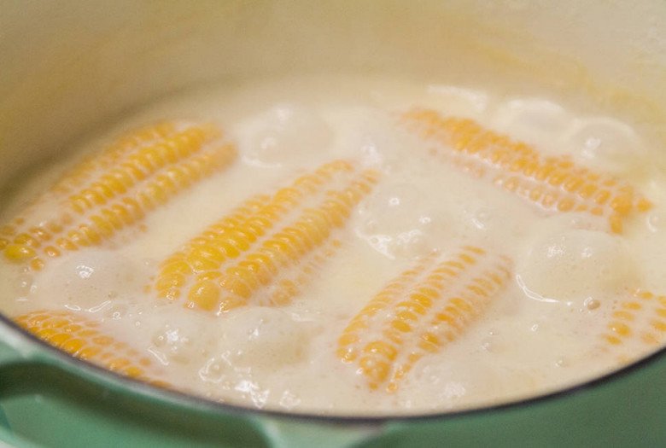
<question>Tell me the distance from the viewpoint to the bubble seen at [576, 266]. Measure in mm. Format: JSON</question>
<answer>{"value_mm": 527}</answer>
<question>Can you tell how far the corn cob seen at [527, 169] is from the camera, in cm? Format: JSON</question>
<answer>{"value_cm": 57.4}</answer>
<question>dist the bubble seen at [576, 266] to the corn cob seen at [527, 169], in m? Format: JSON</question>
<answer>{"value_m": 0.064}</answer>
